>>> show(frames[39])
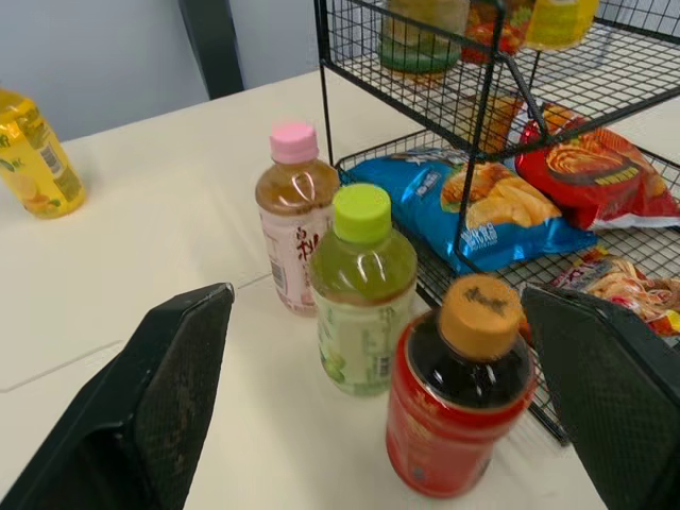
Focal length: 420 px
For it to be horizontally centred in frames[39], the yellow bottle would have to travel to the left.
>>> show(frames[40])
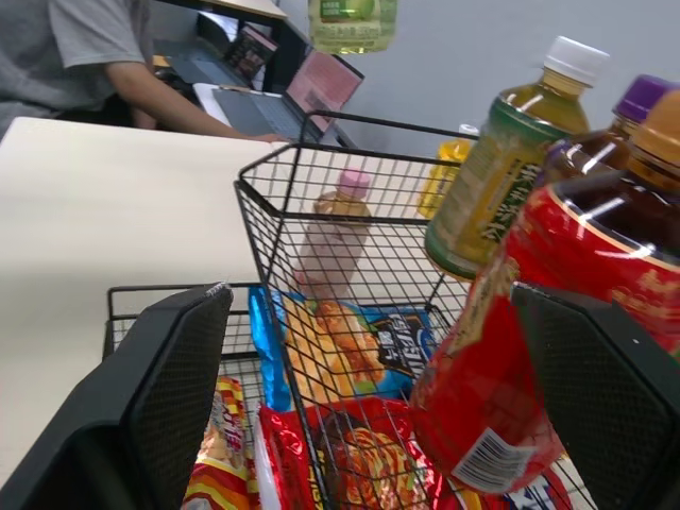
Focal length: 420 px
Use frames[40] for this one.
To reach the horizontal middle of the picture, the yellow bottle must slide left.
